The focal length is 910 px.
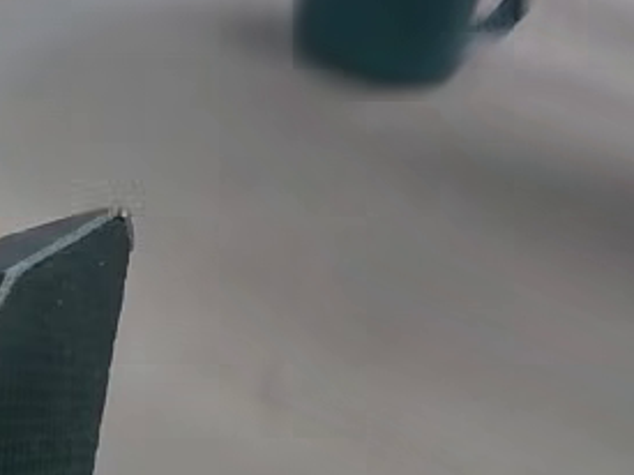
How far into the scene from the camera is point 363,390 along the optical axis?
0.23m

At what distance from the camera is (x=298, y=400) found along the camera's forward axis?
0.732 ft

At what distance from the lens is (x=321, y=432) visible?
216mm

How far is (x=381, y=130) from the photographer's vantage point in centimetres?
33.8

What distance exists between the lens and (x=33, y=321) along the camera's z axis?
0.08 meters

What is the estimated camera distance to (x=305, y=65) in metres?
0.38

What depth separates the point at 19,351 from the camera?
0.07 meters

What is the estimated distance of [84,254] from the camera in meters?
0.09
